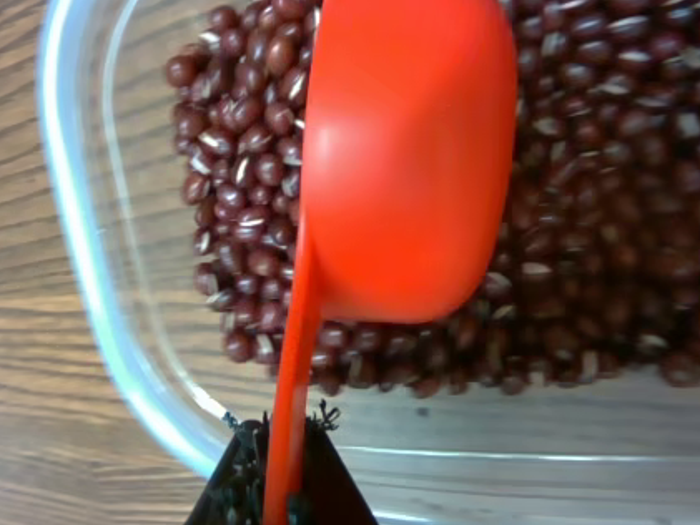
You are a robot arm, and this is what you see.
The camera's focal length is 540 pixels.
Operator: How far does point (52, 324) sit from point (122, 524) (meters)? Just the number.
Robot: 0.089
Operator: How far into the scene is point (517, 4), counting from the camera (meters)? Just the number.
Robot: 0.112
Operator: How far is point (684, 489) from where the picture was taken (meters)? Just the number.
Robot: 0.155
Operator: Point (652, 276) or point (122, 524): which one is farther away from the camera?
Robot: point (122, 524)
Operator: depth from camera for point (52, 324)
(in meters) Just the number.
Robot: 0.205
